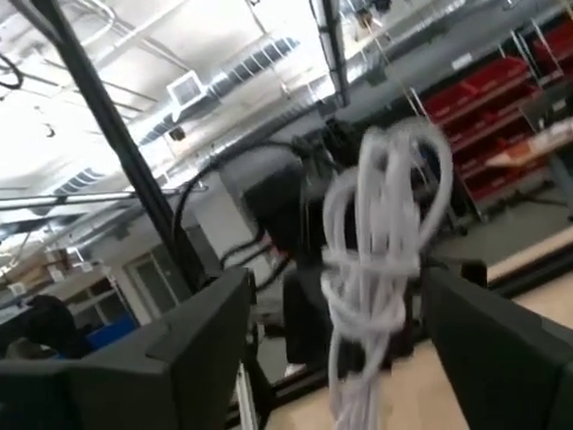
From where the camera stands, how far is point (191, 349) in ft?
0.21

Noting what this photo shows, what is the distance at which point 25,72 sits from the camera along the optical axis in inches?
113.35

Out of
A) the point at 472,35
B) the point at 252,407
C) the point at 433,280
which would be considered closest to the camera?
the point at 433,280

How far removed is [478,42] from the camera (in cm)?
377.7

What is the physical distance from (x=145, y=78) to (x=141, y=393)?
3823 mm

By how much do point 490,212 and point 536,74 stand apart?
49.61 inches

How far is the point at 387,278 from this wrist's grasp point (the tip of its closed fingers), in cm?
4.9

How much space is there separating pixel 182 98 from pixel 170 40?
26.02 inches

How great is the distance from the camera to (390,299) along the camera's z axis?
6.08 inches

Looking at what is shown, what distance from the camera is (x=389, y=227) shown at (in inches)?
5.72

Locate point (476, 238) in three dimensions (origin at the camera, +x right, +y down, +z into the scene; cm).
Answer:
(165.0, 20.2, 328.5)

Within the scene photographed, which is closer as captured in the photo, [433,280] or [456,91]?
[433,280]

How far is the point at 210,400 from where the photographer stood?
0.07 metres

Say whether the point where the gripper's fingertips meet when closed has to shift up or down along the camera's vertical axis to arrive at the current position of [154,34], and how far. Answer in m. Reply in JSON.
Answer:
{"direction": "up", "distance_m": 1.440}

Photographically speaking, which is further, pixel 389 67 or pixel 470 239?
pixel 389 67

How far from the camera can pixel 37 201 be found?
3938 mm

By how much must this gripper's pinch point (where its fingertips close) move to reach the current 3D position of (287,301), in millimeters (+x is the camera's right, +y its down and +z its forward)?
(-13, 32, 122)

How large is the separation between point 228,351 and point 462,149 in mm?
3831

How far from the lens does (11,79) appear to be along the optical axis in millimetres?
2787

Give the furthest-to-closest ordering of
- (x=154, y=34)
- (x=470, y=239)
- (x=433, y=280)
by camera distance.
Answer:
(x=470, y=239), (x=154, y=34), (x=433, y=280)

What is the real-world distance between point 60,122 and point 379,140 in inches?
154.76

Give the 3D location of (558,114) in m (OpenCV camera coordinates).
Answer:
(1.535, -0.570, 2.125)

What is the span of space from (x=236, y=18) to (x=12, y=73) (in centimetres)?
171.0

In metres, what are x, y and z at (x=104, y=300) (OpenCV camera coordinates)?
(-1.876, 0.881, 4.011)

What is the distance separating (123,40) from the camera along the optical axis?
2.97m

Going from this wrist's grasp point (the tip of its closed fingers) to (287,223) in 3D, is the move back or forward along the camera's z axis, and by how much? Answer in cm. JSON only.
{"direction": "forward", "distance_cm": 21.0}

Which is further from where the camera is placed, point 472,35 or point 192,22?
point 472,35
